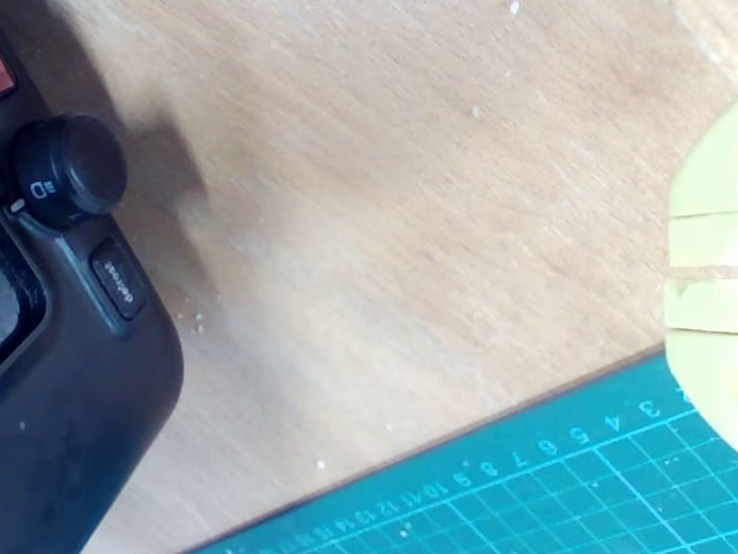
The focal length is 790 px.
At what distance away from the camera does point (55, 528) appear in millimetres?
239

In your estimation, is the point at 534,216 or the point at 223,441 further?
the point at 223,441

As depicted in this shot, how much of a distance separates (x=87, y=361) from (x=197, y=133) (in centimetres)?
10.0

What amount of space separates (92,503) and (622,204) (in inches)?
7.93

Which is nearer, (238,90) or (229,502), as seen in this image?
(238,90)

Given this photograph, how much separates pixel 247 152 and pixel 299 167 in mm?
22

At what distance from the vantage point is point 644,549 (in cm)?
35.2

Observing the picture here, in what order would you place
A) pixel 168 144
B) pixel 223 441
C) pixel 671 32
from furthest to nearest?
pixel 223 441 → pixel 168 144 → pixel 671 32

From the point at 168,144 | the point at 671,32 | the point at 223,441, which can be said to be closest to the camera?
the point at 671,32

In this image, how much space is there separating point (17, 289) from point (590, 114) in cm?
18.8

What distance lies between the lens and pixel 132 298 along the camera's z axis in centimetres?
28.5

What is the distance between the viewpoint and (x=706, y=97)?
25.1 cm

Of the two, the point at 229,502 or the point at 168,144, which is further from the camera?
the point at 229,502

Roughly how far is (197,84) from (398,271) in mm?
105

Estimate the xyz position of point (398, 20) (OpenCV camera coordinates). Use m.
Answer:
(0.009, -0.082, 0.259)

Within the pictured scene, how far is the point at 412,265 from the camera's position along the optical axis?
30.9 cm

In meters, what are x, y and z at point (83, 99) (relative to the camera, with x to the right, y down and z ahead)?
(-0.114, -0.072, 0.307)

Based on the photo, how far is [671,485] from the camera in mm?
330

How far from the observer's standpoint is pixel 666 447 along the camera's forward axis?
1.052 feet

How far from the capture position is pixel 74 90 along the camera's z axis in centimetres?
30.6

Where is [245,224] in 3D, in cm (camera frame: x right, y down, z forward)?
(-5.0, -2.2, 32.0)

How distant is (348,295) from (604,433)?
110mm

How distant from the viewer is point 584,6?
245mm
